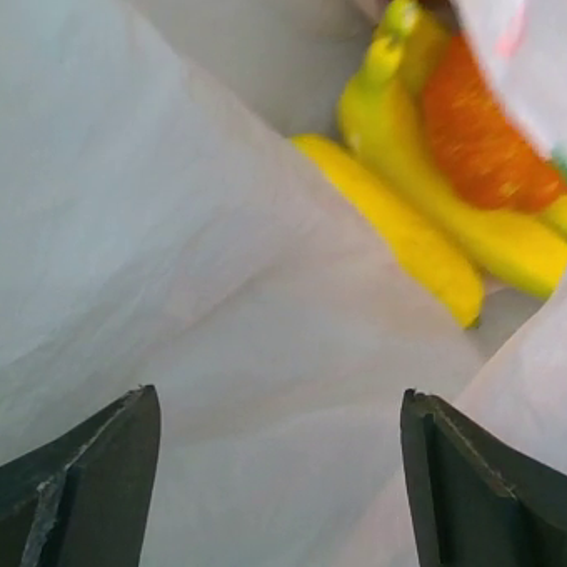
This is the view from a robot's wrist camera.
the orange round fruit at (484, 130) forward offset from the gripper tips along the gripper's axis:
14 cm.
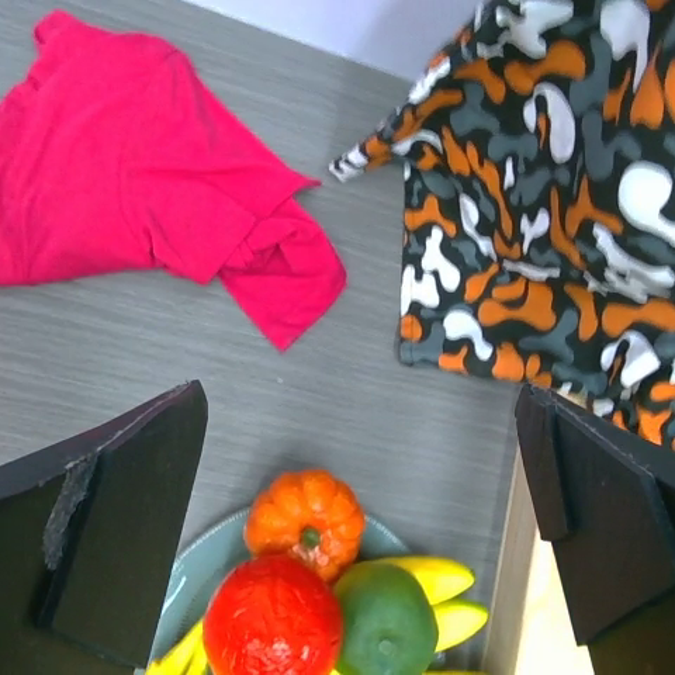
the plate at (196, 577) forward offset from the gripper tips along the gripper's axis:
3 cm.
